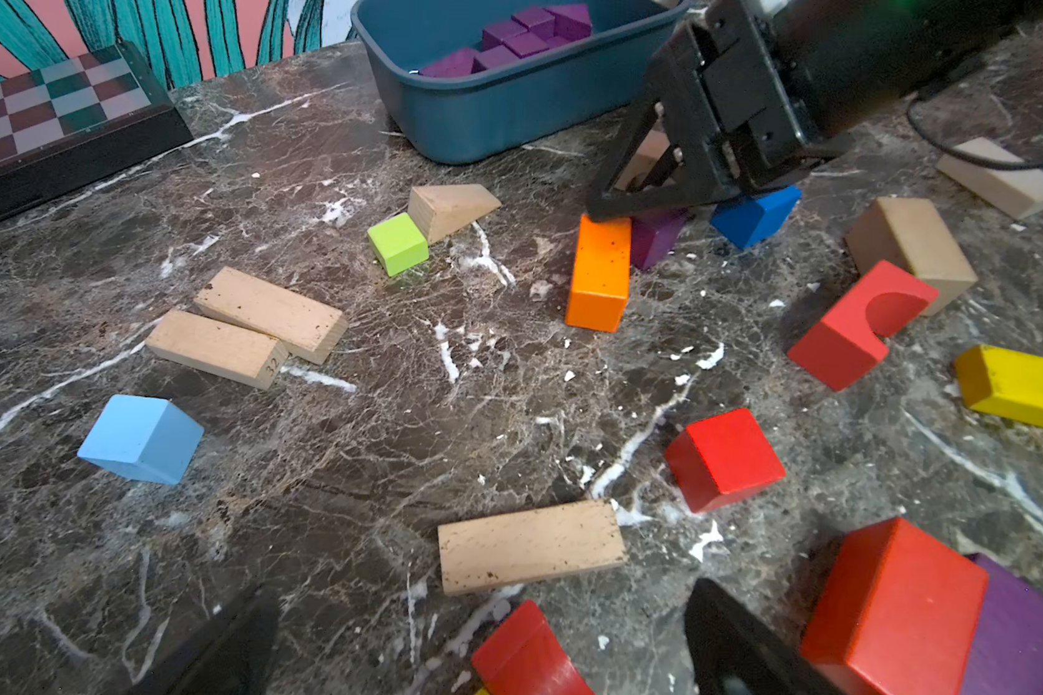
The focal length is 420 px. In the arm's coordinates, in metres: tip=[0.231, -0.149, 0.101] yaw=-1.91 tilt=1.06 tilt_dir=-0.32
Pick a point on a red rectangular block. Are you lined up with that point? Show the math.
Red rectangular block: pixel (896, 622)
Going straight down, the gripper lands at: (488, 630)
Gap right in the image ≈ 0.138 m
Gap up in the image ≈ 0.000 m
Image right, in the arm's axes = (cos(yaw), sin(yaw)) = (cos(-1.91), sin(-1.91)) = (-0.333, -0.943)
Image up, in the arm's axes = (-sin(yaw), cos(yaw)) = (0.943, -0.333)
Move = gap right * image right + gap up * image up = 0.138 * (-0.333, -0.943) + 0.000 * (0.943, -0.333) = (-0.046, -0.130) m
Goal = tip + move = (0.231, -0.149) + (-0.046, -0.130) = (0.185, -0.279) m
Length of the move = sqrt((-0.046)^2 + (-0.130)^2) = 0.138 m
Lined up (within 0.02 m)? 0.138 >= 0.02, so no
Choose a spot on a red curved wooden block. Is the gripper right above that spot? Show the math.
Red curved wooden block: pixel (537, 675)
Going straight down, the gripper lands at: (488, 630)
Gap right in the image ≈ 0.018 m
Gap up in the image ≈ -0.014 m
Image right, in the arm's axes = (cos(yaw), sin(yaw)) = (cos(-1.91), sin(-1.91)) = (-0.333, -0.943)
Image up, in the arm's axes = (-sin(yaw), cos(yaw)) = (0.943, -0.333)
Move = gap right * image right + gap up * image up = 0.018 * (-0.333, -0.943) + (-0.014) * (0.943, -0.333) = (-0.019, -0.012) m
Goal = tip + move = (0.231, -0.149) + (-0.019, -0.012) = (0.212, -0.161) m
Length of the move = sqrt((-0.019)^2 + (-0.012)^2) = 0.022 m
Lined up (within 0.02 m)? 0.022 >= 0.02, so no
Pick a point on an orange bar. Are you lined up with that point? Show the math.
Orange bar: pixel (599, 276)
Going straight down, the gripper lands at: (488, 630)
Gap right in the image ≈ 0.062 m
Gap up in the image ≈ 0.151 m
Image right, in the arm's axes = (cos(yaw), sin(yaw)) = (cos(-1.91), sin(-1.91)) = (-0.333, -0.943)
Image up, in the arm's axes = (-sin(yaw), cos(yaw)) = (0.943, -0.333)
Move = gap right * image right + gap up * image up = 0.062 * (-0.333, -0.943) + 0.151 * (0.943, -0.333) = (0.122, -0.109) m
Goal = tip + move = (0.231, -0.149) + (0.122, -0.109) = (0.353, -0.258) m
Length of the move = sqrt(0.122^2 + (-0.109)^2) = 0.164 m
Lined up (within 0.02 m)? 0.164 >= 0.02, so no
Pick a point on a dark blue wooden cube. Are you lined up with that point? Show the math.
Dark blue wooden cube: pixel (752, 213)
Going straight down, the gripper lands at: (488, 630)
Gap right in the image ≈ 0.161 m
Gap up in the image ≈ 0.198 m
Image right, in the arm's axes = (cos(yaw), sin(yaw)) = (cos(-1.91), sin(-1.91)) = (-0.333, -0.943)
Image up, in the arm's axes = (-sin(yaw), cos(yaw)) = (0.943, -0.333)
Move = gap right * image right + gap up * image up = 0.161 * (-0.333, -0.943) + 0.198 * (0.943, -0.333) = (0.133, -0.218) m
Goal = tip + move = (0.231, -0.149) + (0.133, -0.218) = (0.364, -0.367) m
Length of the move = sqrt(0.133^2 + (-0.218)^2) = 0.255 m
Lined up (within 0.02 m)? 0.255 >= 0.02, so no
